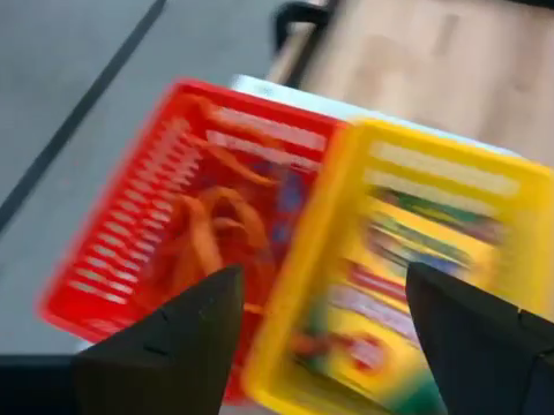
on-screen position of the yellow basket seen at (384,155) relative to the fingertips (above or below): above
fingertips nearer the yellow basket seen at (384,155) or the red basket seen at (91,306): the yellow basket
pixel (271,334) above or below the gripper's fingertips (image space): below
